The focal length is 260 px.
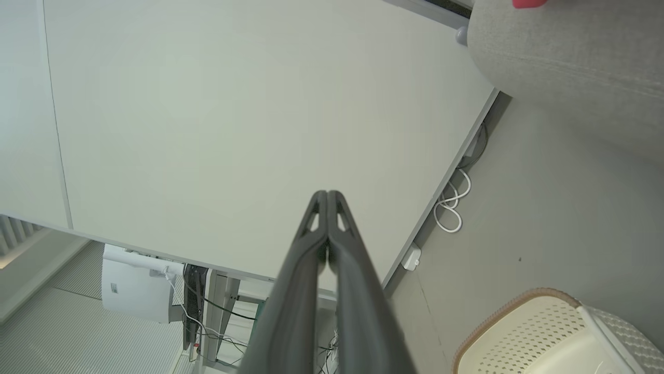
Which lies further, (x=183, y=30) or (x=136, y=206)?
(x=136, y=206)

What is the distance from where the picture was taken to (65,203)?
2.755ft

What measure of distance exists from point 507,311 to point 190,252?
97.0 cm

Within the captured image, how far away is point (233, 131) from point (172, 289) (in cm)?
104.8

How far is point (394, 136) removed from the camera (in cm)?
73.3

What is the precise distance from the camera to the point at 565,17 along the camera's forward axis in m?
0.201

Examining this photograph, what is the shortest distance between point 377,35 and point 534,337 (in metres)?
0.705

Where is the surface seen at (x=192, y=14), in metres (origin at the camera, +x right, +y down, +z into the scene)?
(-0.319, -0.403, 0.580)

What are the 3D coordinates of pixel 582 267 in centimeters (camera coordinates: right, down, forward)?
(46.0, 14.6, 43.4)

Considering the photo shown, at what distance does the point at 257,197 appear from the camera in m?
0.827

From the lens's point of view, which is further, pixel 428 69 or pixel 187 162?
pixel 187 162

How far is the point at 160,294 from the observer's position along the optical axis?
1.304m

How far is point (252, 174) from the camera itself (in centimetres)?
78.5

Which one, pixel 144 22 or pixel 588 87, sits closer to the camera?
pixel 588 87

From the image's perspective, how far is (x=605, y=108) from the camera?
19.3 cm

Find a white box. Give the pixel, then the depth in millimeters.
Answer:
(137,282), 1266 millimeters

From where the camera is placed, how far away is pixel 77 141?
0.727 metres

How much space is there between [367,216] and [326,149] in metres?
0.282
